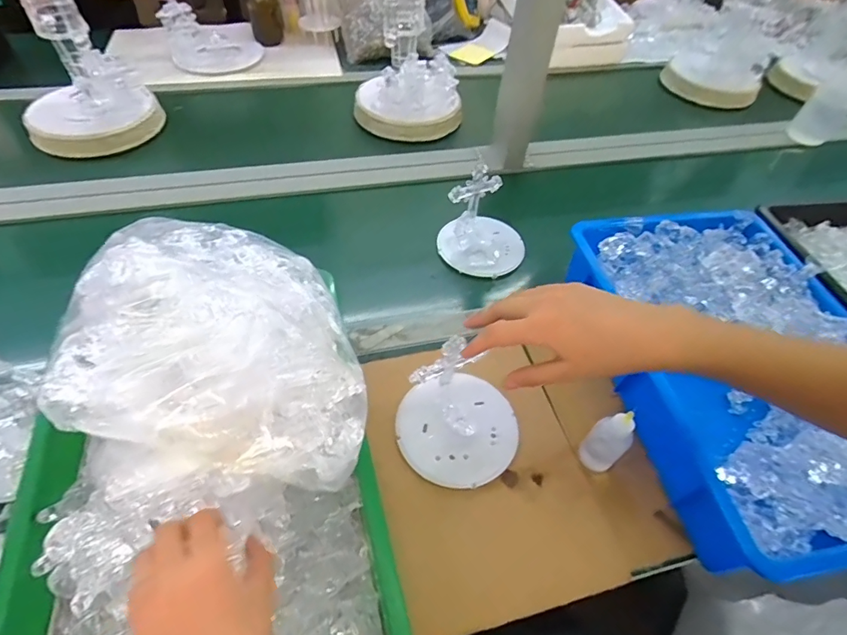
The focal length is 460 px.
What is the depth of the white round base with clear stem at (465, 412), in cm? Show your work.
Edges: (458, 335), (458, 489)
Actual span ≈ 16.2 cm
Span in the image = 489 − 335 = 154 px
Depth = focal length × actual span ÷ span in the image = 460 × 16.2 ÷ 154 = 48.4 cm
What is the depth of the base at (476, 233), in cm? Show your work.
Edges: (481, 160), (480, 277)
Actual span ≈ 16.9 cm
Span in the image = √((481 − 480)² + (277 − 160)²) = 117 px
Depth = focal length × actual span ÷ span in the image = 460 × 16.9 ÷ 117 = 66.4 cm
